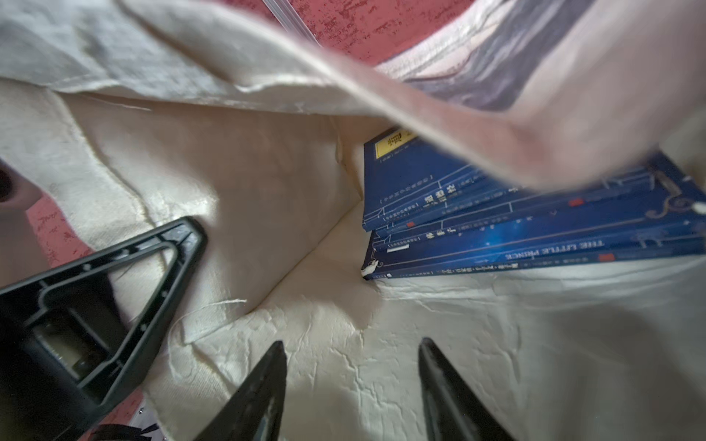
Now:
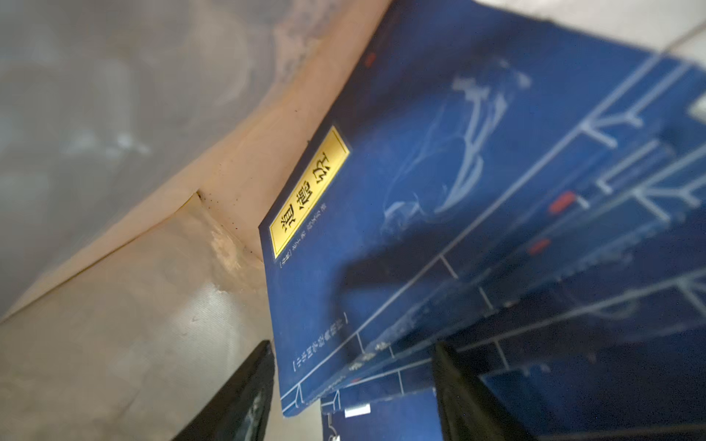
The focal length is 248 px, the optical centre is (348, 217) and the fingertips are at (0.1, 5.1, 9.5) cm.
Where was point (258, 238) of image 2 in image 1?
[360, 148]
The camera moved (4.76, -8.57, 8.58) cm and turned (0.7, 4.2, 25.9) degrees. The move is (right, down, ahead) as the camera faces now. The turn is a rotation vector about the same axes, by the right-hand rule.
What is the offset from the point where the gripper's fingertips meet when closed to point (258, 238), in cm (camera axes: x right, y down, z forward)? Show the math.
Same point in image 1: (360, 148)
Lens distortion: small, but non-square pixels can throw off triangulation
Depth: about 22.4 cm
Right of the camera = (x - centre x) * depth / focal length = (258 - 348) * 22.4 / 248 = -8.1 cm
Down from the camera = (y - centre y) * depth / focal length = (238 - 217) * 22.4 / 248 = 1.9 cm
From the fingertips = (right, down, depth) - fingertips = (-8.1, 1.9, 22.4) - (0.1, 5.1, 9.5) = (-8.2, -3.2, 12.9) cm
Between the fingers? no
